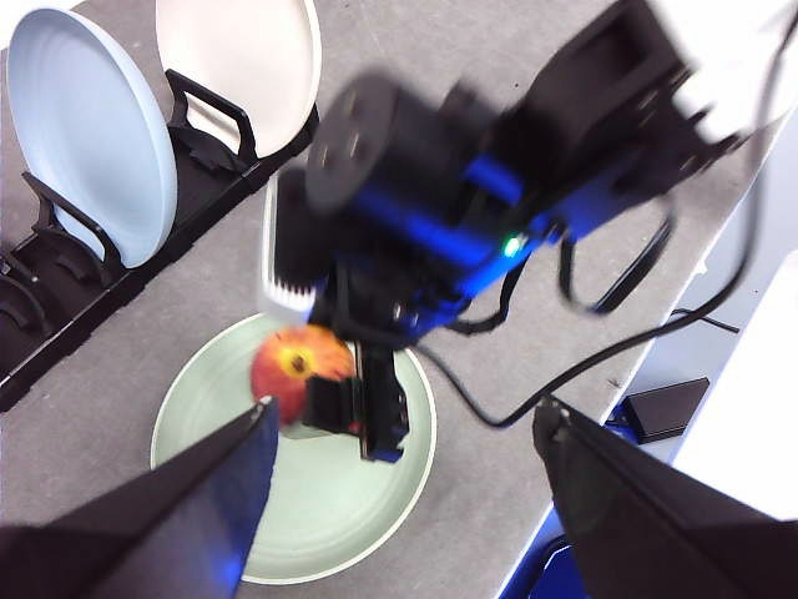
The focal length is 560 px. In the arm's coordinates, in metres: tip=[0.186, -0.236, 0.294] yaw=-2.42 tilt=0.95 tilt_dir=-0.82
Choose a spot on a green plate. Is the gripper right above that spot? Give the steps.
Green plate: pixel (337, 506)
Where the gripper would land: (430, 588)
Error right in the image ≈ -0.063 m
Error up in the image ≈ 0.051 m
Image right, in the arm's axes = (cos(yaw), sin(yaw)) = (cos(-2.42), sin(-2.42)) = (-0.751, -0.661)
Image up, in the arm's axes = (-sin(yaw), cos(yaw)) = (0.661, -0.751)
Move = error right × image right + error up × image up = -0.063 × (-0.751, -0.661) + 0.051 × (0.661, -0.751) = (0.081, 0.003) m
Goal = tip + move = (0.186, -0.236) + (0.081, 0.003) = (0.267, -0.233) m
Length of the move = √(0.081² + 0.003²) = 0.081 m
Lined up (within 0.02 m)? 0.081 ≥ 0.02, so no
